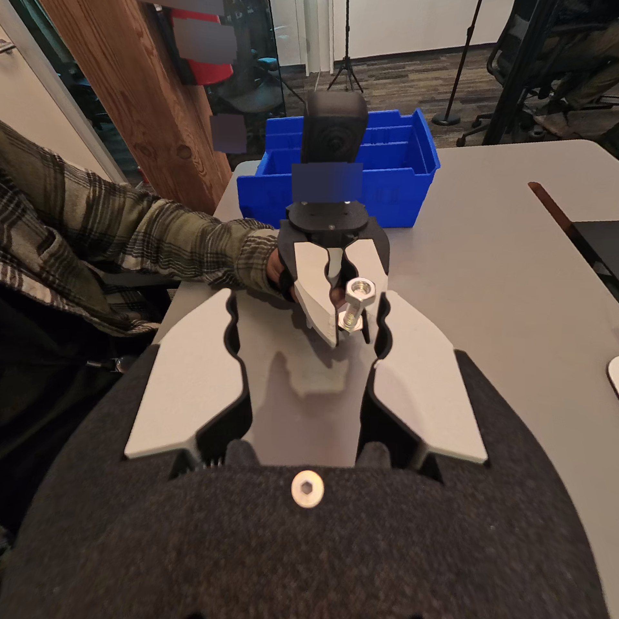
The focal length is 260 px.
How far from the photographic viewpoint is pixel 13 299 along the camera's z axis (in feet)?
0.888

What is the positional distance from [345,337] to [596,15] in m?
2.406

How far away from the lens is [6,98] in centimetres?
133.1

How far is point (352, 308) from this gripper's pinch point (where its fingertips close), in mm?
32

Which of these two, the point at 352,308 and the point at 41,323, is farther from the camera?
the point at 41,323

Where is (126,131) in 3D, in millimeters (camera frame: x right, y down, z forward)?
(-431, -419, 611)

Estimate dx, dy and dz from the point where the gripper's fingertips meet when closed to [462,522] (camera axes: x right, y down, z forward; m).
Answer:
(0.027, 0.046, -0.098)

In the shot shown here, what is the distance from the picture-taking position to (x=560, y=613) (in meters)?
0.038

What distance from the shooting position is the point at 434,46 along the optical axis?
3592mm

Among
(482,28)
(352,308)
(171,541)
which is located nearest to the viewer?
(171,541)

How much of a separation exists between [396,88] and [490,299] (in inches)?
148.03

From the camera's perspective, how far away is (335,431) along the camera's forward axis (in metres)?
0.259

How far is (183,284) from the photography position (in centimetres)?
40.3

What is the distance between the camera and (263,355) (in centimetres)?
31.7

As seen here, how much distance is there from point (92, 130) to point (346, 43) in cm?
250.8

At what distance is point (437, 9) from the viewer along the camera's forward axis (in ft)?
10.910

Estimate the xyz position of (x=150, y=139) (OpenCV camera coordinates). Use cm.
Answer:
(-37.8, -40.5, 61.7)

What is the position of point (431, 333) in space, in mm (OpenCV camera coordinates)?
(45, 9, 96)

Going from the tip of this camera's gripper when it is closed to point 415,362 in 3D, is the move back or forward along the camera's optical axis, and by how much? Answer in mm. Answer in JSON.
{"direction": "back", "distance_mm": 60}

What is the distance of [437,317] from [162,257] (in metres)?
0.384

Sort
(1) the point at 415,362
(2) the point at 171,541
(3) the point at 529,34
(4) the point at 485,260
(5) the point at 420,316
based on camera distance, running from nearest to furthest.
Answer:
1. (2) the point at 171,541
2. (1) the point at 415,362
3. (5) the point at 420,316
4. (4) the point at 485,260
5. (3) the point at 529,34

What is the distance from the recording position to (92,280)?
350 millimetres

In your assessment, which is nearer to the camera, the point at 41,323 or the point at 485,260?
the point at 41,323

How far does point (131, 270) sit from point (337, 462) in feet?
1.265

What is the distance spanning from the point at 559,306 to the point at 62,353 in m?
0.590

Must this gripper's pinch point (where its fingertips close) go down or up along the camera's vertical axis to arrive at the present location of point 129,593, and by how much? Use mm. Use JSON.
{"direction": "down", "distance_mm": 50}

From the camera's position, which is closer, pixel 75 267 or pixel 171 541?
pixel 171 541
